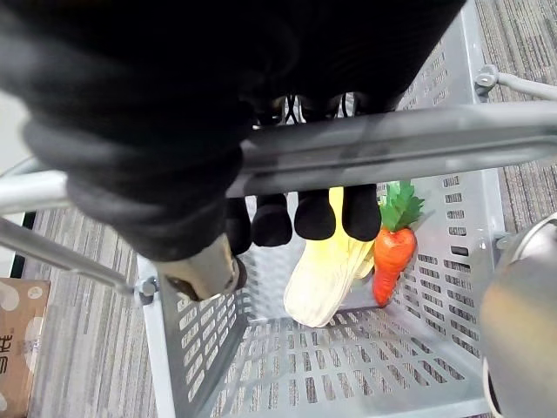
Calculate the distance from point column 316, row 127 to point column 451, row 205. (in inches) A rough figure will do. 9 inches
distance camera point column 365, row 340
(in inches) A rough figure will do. 12 inches
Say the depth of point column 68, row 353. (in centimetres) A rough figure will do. 72 centimetres
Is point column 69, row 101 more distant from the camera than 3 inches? Nope
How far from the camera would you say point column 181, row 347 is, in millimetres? 214 millimetres
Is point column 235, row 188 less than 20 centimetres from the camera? Yep
